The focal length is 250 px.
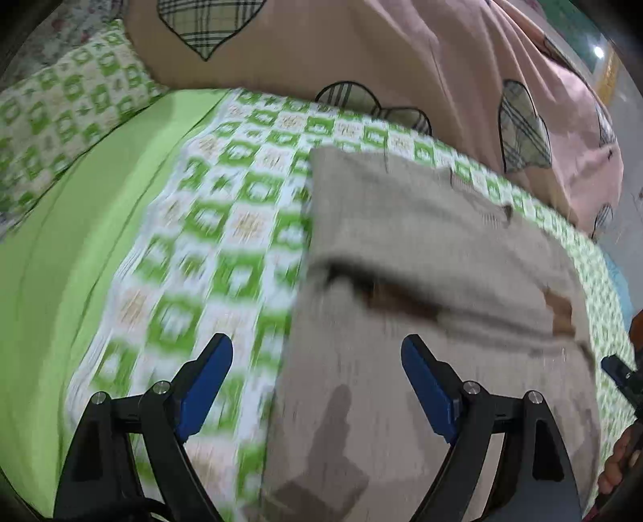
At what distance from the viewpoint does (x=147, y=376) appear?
0.406 ft

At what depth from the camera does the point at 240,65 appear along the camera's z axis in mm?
273

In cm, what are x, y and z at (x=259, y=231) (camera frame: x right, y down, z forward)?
(-4.9, -3.2, 20.5)

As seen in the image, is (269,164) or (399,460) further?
(269,164)

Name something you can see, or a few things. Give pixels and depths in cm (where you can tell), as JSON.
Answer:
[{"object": "brown cuff", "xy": [561, 317]}, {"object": "green checked bedsheet", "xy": [225, 209], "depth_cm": 20.8}, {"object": "sweater", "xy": [422, 281], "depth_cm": 16.6}]

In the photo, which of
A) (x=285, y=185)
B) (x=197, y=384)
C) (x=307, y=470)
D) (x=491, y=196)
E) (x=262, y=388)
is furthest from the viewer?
(x=491, y=196)

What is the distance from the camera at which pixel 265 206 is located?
0.22 m

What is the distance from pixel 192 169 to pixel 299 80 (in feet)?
0.70

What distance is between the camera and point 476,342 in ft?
0.57

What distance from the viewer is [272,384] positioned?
0.14 metres

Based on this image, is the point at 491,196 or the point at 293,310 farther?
the point at 491,196

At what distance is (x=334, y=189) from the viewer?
0.23m

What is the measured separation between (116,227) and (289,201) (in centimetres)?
17.5

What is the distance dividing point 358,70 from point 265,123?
156 mm

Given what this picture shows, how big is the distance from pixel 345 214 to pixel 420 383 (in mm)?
163

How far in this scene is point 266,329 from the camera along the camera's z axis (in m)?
0.16

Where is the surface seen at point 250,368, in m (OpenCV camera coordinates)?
(-0.043, 0.064, 0.147)

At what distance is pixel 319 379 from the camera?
14.2 cm
